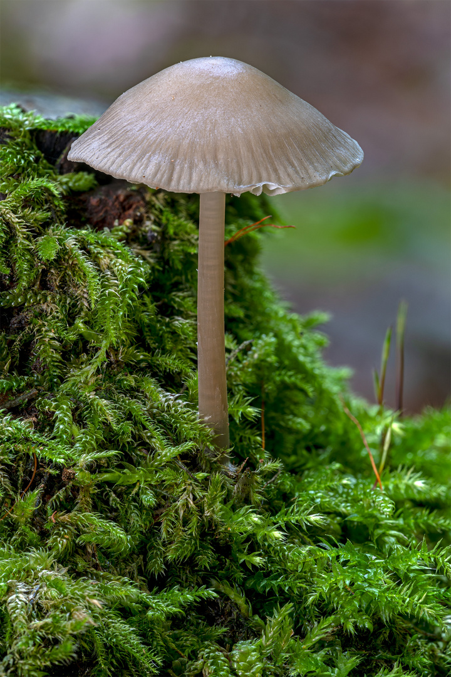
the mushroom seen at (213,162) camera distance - 85 millimeters
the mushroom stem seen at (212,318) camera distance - 102 millimeters
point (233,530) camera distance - 102 millimeters
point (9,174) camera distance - 115 millimeters
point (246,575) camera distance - 104 millimeters
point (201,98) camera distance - 89 millimeters
